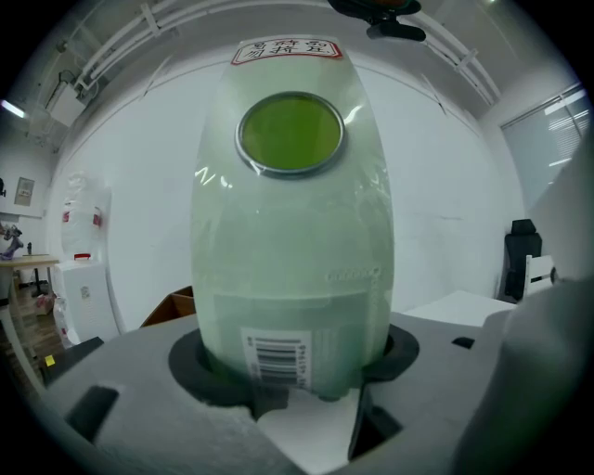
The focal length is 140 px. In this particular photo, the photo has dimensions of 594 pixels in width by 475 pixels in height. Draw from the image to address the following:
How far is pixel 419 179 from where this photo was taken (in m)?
0.534

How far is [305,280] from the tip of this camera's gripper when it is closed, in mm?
64

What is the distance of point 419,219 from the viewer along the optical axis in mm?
526

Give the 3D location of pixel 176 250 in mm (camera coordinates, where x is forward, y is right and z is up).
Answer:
(447, -472, -53)

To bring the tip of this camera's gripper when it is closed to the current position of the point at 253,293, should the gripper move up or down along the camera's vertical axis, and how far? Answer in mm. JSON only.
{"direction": "up", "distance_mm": 29}

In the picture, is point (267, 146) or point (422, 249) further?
point (422, 249)

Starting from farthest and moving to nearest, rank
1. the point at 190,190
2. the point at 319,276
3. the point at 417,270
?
the point at 417,270
the point at 190,190
the point at 319,276

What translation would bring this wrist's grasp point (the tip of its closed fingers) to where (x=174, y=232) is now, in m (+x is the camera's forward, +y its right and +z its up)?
(0.338, -0.491, 0.070)

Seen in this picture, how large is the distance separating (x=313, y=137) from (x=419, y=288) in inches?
28.25

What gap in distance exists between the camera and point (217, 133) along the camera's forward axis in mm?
60

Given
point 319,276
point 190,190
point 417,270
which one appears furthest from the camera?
point 417,270

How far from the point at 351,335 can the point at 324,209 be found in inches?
2.31

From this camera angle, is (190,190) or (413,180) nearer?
(190,190)

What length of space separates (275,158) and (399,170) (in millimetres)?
718

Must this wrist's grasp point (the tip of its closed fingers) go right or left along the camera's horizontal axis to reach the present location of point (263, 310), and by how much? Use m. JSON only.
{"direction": "left", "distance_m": 0.023}

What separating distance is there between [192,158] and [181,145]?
11.9 centimetres

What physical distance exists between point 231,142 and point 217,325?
0.091m

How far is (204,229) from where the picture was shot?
0.195ft

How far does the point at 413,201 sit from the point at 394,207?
127 millimetres

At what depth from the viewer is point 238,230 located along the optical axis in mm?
57

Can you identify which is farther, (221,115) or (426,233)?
(426,233)

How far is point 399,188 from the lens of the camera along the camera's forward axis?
52.1 centimetres

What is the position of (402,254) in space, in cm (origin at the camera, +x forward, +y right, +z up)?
(51.4, 44.7, -7.8)

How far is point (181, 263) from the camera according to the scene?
44.7cm

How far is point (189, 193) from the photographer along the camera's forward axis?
455 mm

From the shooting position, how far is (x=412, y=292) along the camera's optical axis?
51.5 cm

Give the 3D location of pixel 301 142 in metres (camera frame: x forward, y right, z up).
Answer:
(0.060, 0.002, 0.046)
